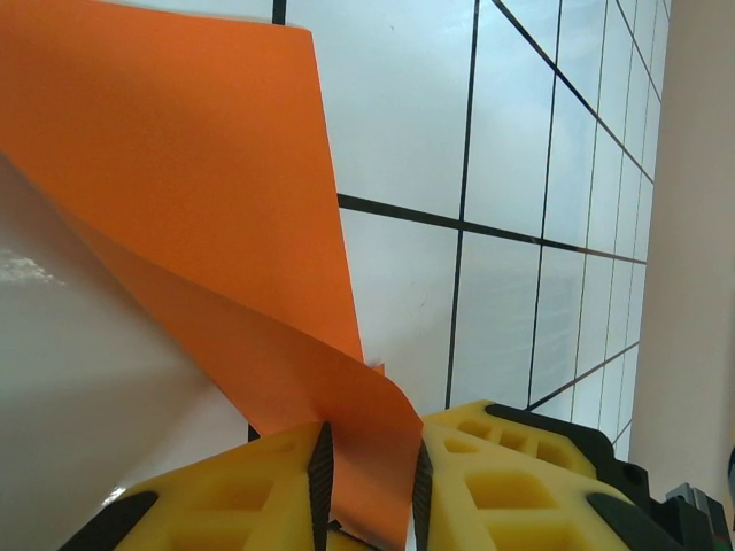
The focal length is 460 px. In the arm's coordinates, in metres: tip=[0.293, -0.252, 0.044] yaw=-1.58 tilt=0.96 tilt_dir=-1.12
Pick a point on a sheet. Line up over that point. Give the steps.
Sheet: at (172, 171)
Going straight down, the gripper lands at: (372, 443)
Gap right in the picture ≈ -0.023 m
Gap up in the picture ≈ 0.056 m
Picture right, in the arm's axes = (cos(yaw), sin(yaw)) = (cos(-1.58), sin(-1.58)) = (-0.009, -1.000)
Picture up, in the arm's axes = (-sin(yaw), cos(yaw)) = (1.000, -0.009)
Move = gap right × picture right + gap up × picture up = -0.023 × (-0.009, -1.000) + 0.056 × (1.000, -0.009) = (0.056, 0.022) m
Goal = tip + move = (0.293, -0.252) + (0.056, 0.022) = (0.349, -0.230) m
Distance to move = √(0.056² + 0.022²) = 0.060 m
Already lined up (within 0.02 m)? 0.060 ≥ 0.02, so no
